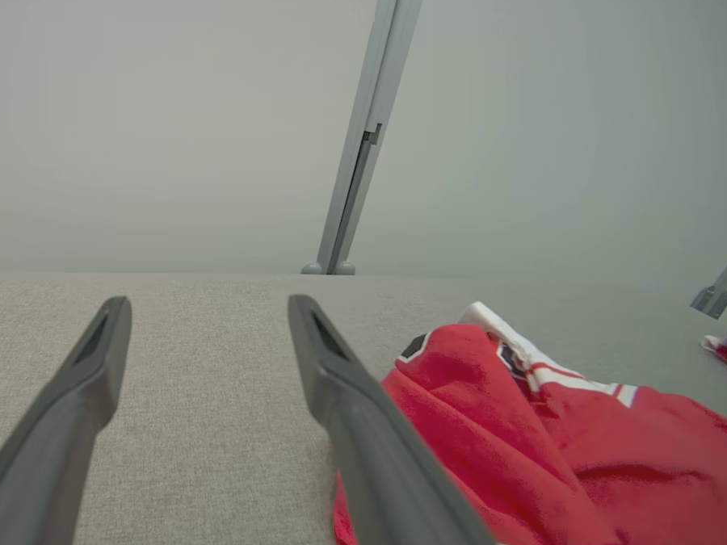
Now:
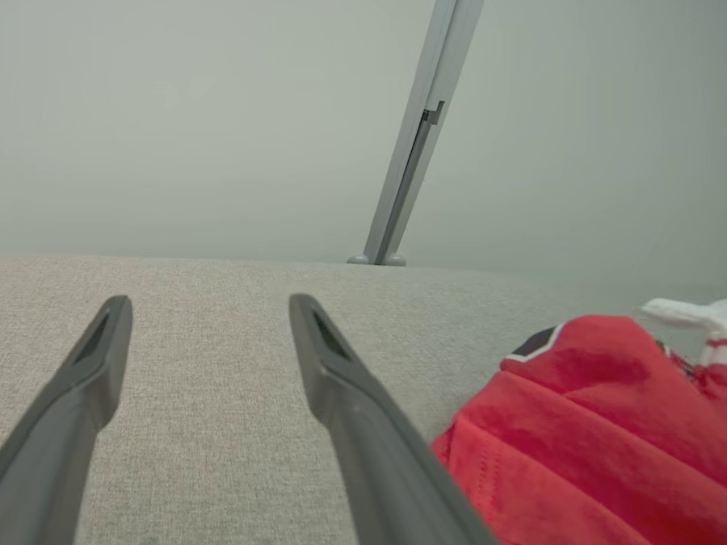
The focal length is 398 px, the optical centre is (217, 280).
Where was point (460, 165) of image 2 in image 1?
[399, 180]
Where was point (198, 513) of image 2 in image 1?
[147, 489]
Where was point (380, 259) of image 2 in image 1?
[331, 268]
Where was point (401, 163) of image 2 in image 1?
[347, 179]
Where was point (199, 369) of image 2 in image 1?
[153, 373]
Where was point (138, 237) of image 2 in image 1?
[104, 252]
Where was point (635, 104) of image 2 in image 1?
[552, 123]
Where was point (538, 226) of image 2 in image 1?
[473, 233]
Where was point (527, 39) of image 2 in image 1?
[452, 67]
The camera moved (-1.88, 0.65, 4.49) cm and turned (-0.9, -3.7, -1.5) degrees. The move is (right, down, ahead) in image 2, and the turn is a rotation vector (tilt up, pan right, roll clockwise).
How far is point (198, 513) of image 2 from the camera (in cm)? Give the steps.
Same point in image 1: (147, 489)
Lens distortion: small
Corrected for the turn = (147, 489) rotated by (0.9, 3.7, 1.5) degrees = (168, 478)
Shift in y = 478 − 513 = -35 px
Pixels from centre = 478 − 280 = 198 px
Depth = (focal length × move down − pixels from centre × move ahead) / shift = (398 × 0.65 − 198 × 4.49) / (-35) = (258.7 − 889.02) / (-35) = -630.32 / (-35) = 18.0 cm
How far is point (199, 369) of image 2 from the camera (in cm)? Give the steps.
Same point in image 1: (153, 373)
Lens distortion: small
Corrected for the turn = (153, 373) rotated by (0.9, 3.7, 1.5) degrees = (177, 364)
Shift in x = 177 − 199 = -22 px
Pixels from centre = 177 − 217 = -40 px
Depth = (focal length × move right − pixels from centre × move ahead) / shift = (398 × (-1.88) − (-40) × 4.49) / (-22) = (-748.24 − (-179.6)) / (-22) = -568.64 / (-22) = 25.8 cm
